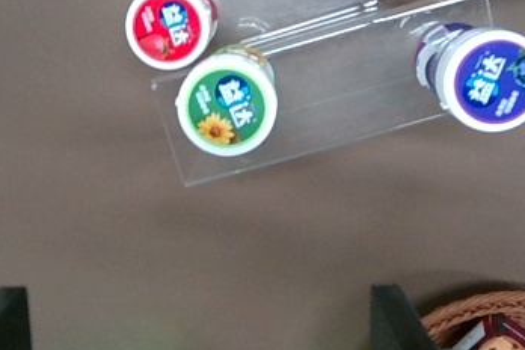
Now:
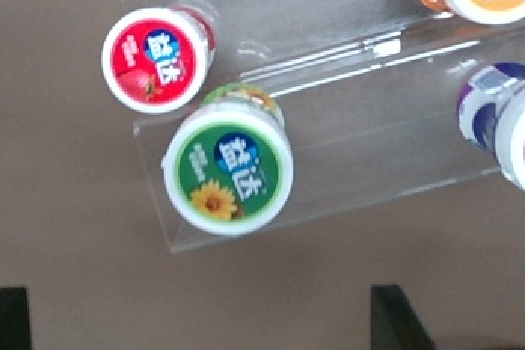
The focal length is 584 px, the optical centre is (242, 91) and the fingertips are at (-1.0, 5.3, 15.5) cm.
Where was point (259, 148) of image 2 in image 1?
[250, 88]
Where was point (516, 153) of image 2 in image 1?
[448, 87]
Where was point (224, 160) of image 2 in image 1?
[222, 97]
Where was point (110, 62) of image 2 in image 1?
[132, 28]
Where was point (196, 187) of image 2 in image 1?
[202, 119]
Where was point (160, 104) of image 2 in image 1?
[173, 62]
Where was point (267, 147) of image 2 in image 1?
[256, 86]
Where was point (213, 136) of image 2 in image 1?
[214, 79]
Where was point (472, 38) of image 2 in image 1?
[426, 3]
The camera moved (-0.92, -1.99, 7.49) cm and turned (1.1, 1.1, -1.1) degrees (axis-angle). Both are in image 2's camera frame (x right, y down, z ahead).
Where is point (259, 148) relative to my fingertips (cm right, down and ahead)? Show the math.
In image 1: (250, 88)
Lens distortion: small
Corrected for the turn = (250, 88) rotated by (-1.1, -1.1, 1.1) degrees = (239, 99)
Disparity in y = 99 - 148 = -49 px
Pixels from centre = 99 - 91 = 8 px
Depth = (focal length * move down - pixels from centre * move ahead) / disparity = (584 * (-1.99) - 8 * 7.49) / (-49) = (-1162.16 - 59.92) / (-49) = -1222.08 / (-49) = 24.9 cm
Right of the camera = (x - centre x) * depth / focal length = (259 - 242) * 24.9 / 584 = 0.7 cm
Down from the camera = (y - centre y) * depth / focal length = (148 - 91) * 24.9 / 584 = 2.4 cm
Offset = (right, down, depth) - fingertips = (0.7, 2.4, 24.9) - (-1.0, 5.3, 15.5) = (1.7, -2.9, 9.4) cm
Between the fingers? no
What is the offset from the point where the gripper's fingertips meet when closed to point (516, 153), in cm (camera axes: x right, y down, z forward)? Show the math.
In image 1: (448, 87)
Lens distortion: small
Corrected for the turn = (448, 87) rotated by (-1.1, -1.1, 1.1) degrees = (435, 102)
Disparity in x = 435 - 516 = -81 px
Pixels from centre = 435 - 242 = 193 px
Depth = (focal length * move right - pixels from centre * move ahead) / disparity = (584 * (-0.92) - 193 * 7.49) / (-81) = (-537.28 - 1445.57) / (-81) = -1982.85 / (-81) = 24.5 cm
Right of the camera: about 11.7 cm
Down from the camera: about 2.6 cm
Offset = (right, down, depth) - fingertips = (11.7, 2.6, 24.5) - (-1.0, 5.3, 15.5) = (12.7, -2.7, 9.0) cm
Between the fingers? no
